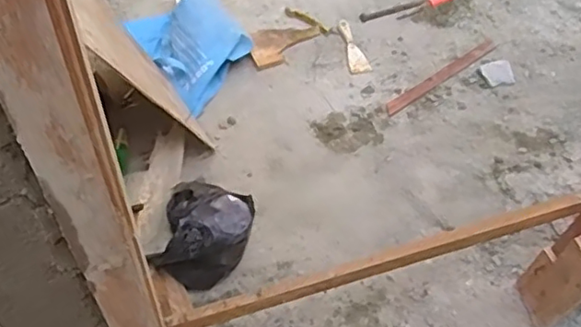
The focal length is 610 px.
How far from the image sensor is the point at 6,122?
0.35m

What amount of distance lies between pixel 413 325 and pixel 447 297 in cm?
10.7

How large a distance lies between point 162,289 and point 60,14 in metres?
1.10

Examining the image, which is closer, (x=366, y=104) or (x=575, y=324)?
(x=575, y=324)

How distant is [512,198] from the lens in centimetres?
156.7

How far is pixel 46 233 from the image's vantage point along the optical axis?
45.4cm

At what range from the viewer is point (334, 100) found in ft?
5.71

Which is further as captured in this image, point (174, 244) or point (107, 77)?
point (107, 77)

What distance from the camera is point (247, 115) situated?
66.32 inches

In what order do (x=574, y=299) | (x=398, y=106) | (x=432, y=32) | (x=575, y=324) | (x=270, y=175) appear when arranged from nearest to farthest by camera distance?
(x=574, y=299)
(x=575, y=324)
(x=270, y=175)
(x=398, y=106)
(x=432, y=32)

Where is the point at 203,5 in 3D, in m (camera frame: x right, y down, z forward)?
(-0.251, -0.456, 1.754)

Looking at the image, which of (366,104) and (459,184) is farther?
(366,104)

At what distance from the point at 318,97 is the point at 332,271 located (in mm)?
816

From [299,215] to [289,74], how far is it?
0.49 m

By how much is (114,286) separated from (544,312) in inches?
40.75

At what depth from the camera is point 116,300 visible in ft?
1.89

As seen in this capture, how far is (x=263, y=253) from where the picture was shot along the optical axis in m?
1.42

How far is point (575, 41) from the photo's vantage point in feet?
6.46

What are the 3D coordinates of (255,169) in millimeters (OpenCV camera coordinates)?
(-91, 14, 1572)

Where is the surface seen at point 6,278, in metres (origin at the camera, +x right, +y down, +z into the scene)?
(-0.227, 0.092, 0.478)

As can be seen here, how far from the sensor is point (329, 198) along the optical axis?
1.53 metres

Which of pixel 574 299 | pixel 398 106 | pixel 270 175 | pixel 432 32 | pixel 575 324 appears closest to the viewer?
pixel 574 299

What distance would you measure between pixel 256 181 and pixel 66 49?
1219 millimetres
